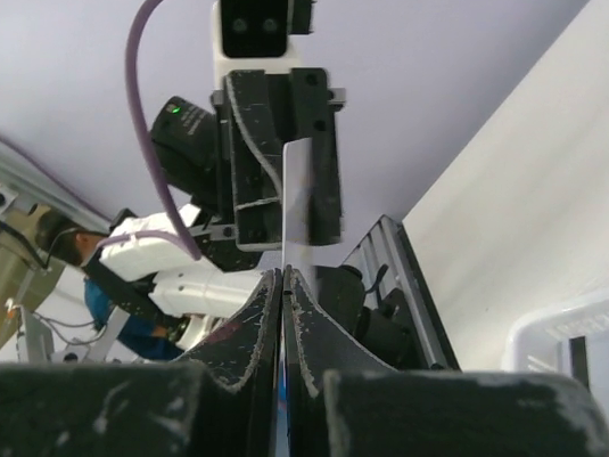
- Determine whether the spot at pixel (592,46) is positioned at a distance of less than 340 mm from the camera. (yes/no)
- no
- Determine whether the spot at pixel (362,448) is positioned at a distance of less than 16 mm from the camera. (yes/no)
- no
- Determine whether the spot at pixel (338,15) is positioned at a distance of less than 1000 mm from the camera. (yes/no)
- yes
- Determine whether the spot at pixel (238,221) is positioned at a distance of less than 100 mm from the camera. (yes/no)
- no
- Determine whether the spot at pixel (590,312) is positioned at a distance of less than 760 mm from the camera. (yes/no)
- yes
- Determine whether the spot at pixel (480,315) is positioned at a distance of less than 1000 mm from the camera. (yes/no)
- yes
